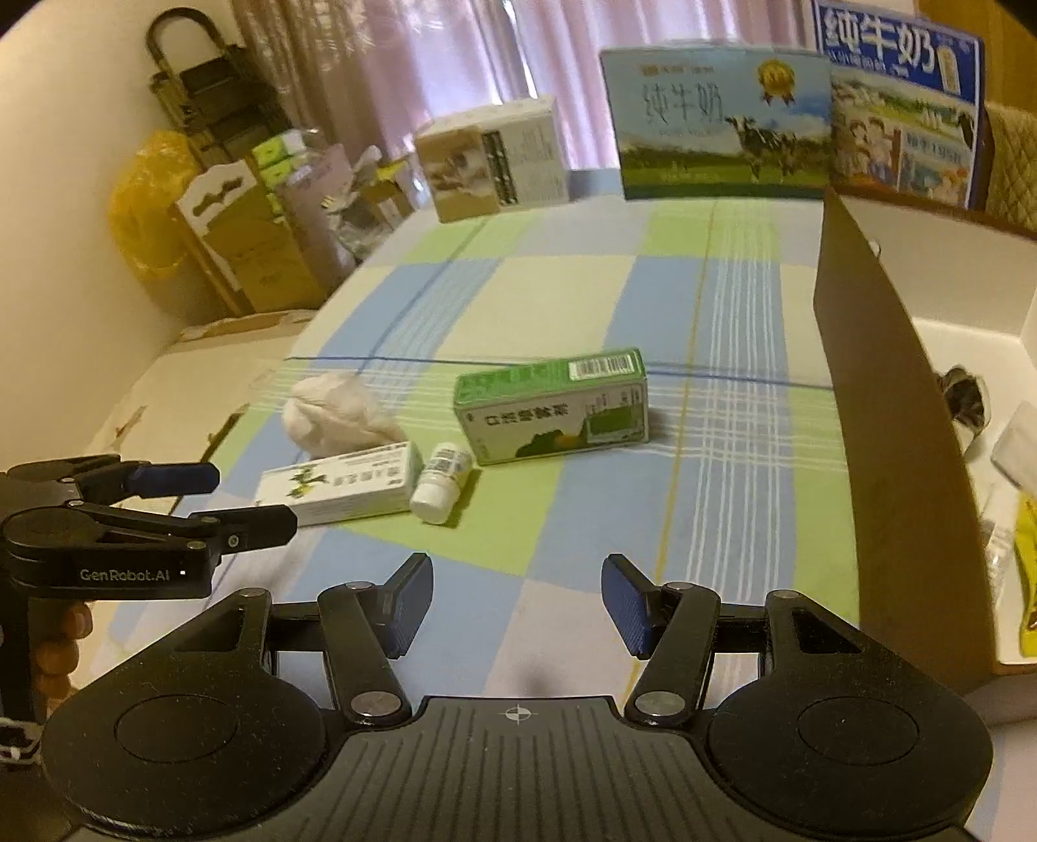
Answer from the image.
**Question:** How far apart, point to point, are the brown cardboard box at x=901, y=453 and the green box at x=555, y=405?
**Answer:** 18.9 centimetres

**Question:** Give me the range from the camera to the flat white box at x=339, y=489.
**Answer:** 30.0 centimetres

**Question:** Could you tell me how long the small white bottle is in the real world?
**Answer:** 5.2 centimetres

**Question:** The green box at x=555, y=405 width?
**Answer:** 6.1 centimetres

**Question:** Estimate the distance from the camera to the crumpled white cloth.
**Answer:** 30.1 centimetres

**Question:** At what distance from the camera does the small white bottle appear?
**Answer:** 28.8 centimetres

